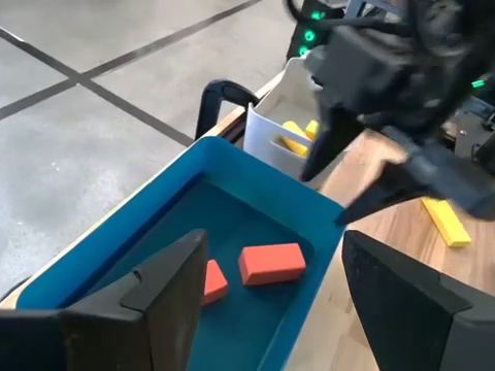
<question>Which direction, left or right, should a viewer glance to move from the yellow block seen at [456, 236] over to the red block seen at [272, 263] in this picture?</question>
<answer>left</answer>
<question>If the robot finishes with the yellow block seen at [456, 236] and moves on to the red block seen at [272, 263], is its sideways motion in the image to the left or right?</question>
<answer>left</answer>
